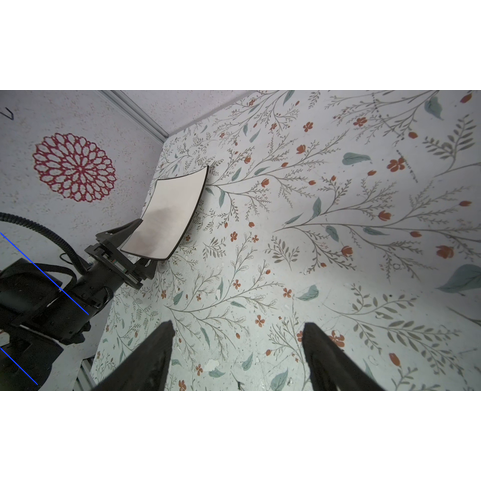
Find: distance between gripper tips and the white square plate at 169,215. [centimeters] approximately 38.6 cm
